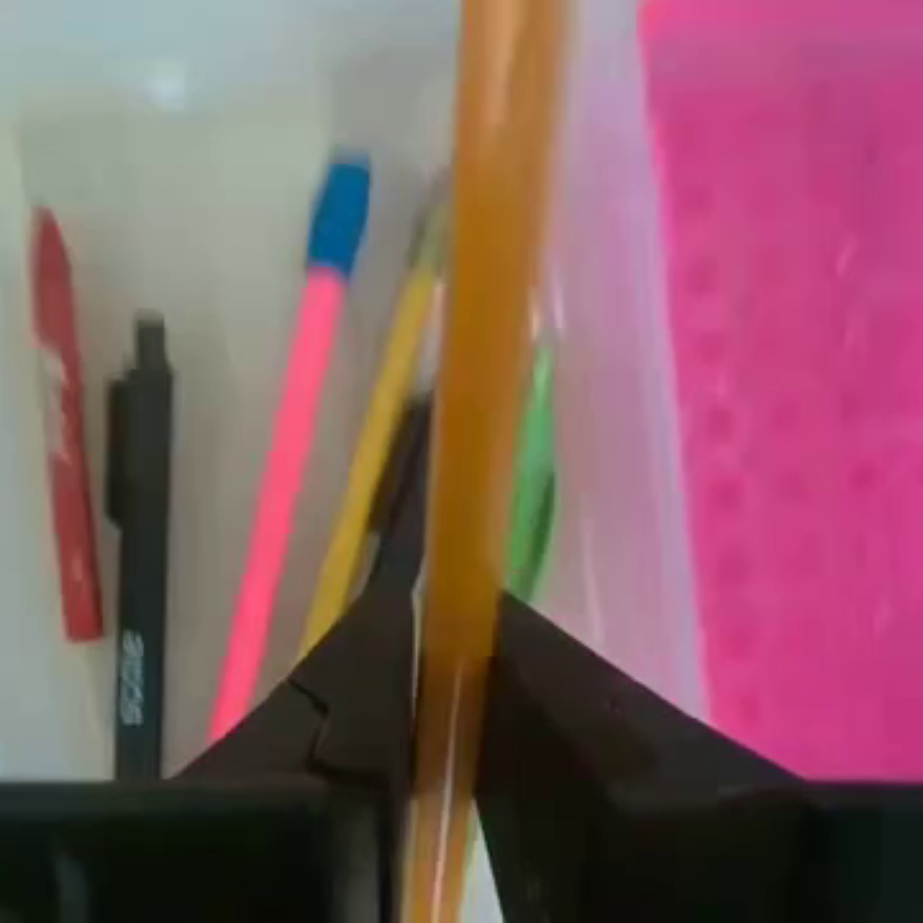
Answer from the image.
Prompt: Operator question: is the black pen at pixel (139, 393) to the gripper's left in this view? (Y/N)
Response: Y

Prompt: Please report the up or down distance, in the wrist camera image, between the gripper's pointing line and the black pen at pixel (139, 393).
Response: up 0.9 centimetres

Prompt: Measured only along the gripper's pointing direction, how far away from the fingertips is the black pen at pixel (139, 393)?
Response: 7.1 centimetres

